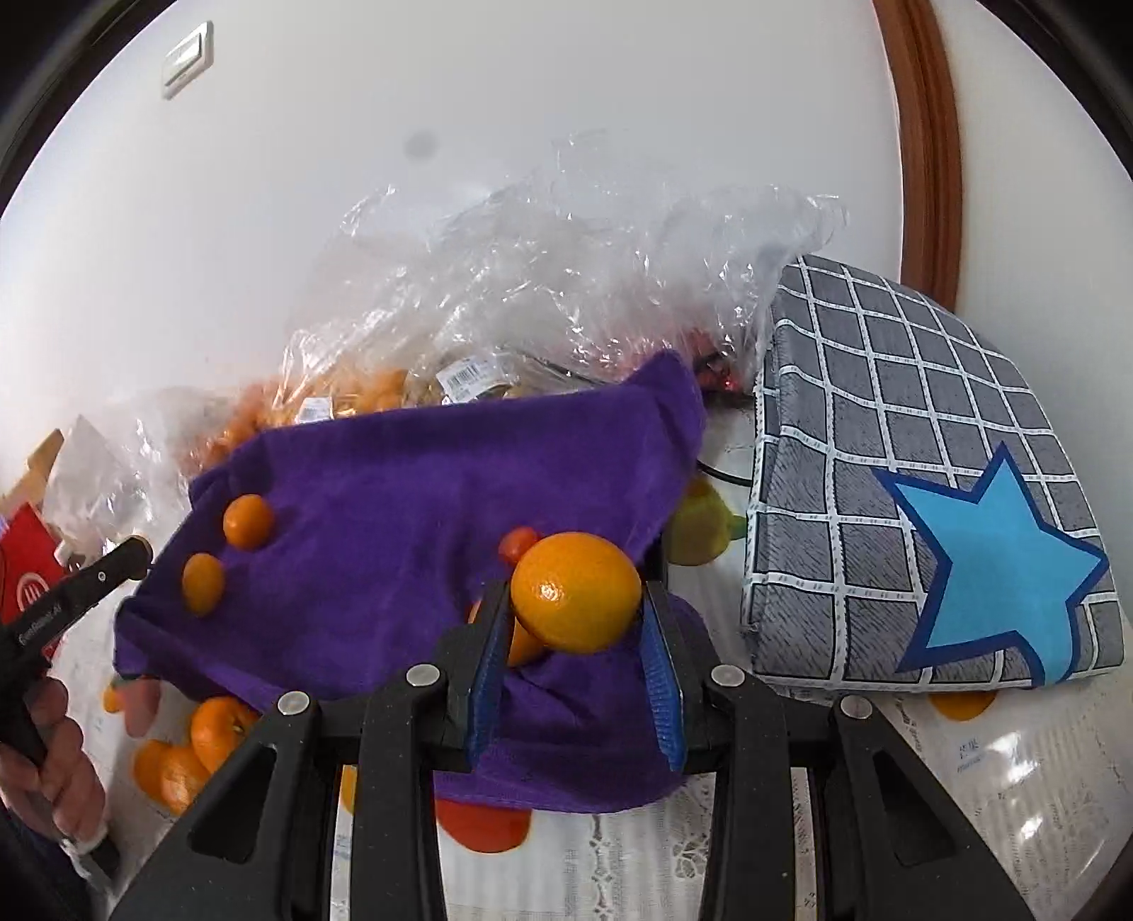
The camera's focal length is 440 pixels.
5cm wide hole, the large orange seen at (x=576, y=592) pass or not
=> yep
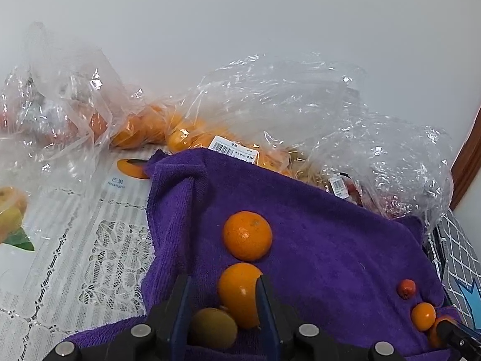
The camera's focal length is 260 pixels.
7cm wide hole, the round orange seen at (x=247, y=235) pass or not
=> yep
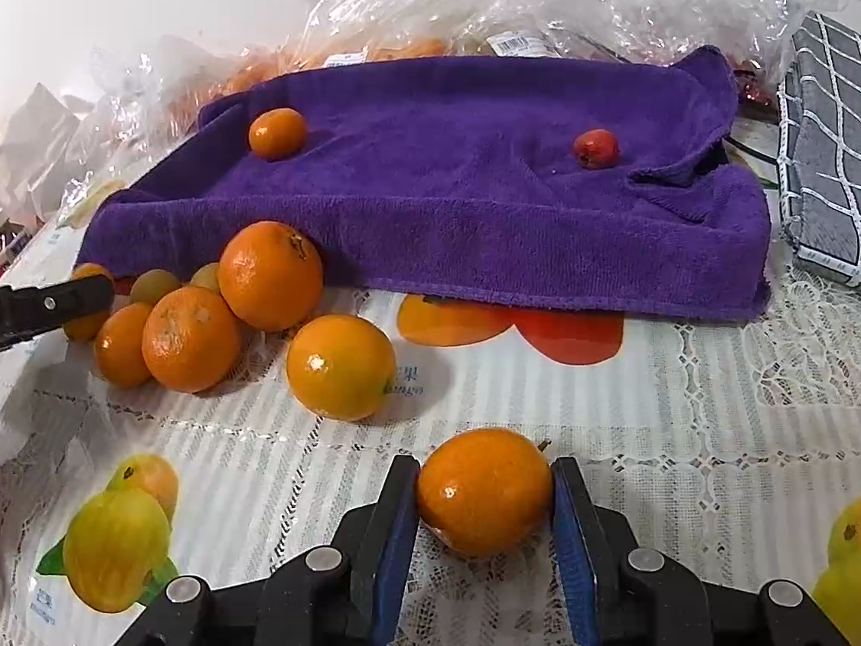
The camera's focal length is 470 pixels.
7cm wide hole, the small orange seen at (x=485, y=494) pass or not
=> yep
